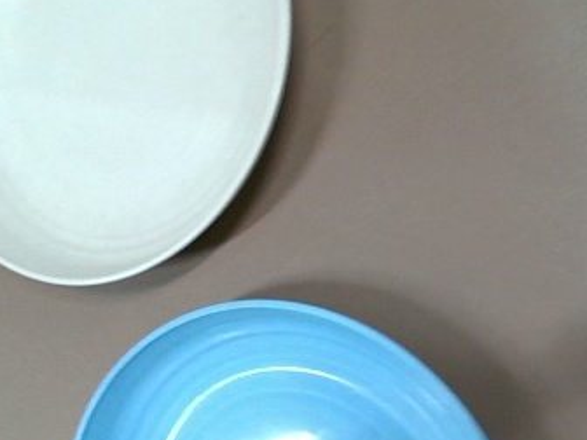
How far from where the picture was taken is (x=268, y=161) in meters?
0.291

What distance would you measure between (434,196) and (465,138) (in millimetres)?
25

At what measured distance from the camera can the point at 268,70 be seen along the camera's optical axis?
0.282 metres

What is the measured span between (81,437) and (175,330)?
0.068 m

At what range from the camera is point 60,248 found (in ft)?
1.045

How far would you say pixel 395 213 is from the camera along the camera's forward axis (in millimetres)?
266

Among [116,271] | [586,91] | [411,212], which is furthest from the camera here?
[116,271]

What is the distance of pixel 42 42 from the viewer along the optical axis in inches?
13.41

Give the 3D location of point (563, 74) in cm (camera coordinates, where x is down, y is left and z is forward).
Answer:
(-5.3, -9.8, 24.4)

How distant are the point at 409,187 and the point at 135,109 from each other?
5.17 inches

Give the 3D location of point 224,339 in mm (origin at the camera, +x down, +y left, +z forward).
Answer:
(50, 28, 278)

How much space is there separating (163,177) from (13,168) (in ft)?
0.278

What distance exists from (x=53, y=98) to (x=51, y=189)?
0.043 metres

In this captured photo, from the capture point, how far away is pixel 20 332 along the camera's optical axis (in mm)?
345

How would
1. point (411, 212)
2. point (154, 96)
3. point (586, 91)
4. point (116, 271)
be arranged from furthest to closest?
point (154, 96), point (116, 271), point (411, 212), point (586, 91)

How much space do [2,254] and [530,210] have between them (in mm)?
232

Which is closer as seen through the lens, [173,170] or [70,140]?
[173,170]

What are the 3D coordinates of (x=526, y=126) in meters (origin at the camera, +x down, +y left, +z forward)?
(-0.034, -0.086, 0.248)

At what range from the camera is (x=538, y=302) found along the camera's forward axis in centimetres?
24.1

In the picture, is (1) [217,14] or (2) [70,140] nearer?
(1) [217,14]

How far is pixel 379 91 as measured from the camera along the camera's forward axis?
0.894ft

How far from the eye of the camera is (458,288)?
254 mm

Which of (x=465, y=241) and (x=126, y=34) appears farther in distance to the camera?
(x=126, y=34)
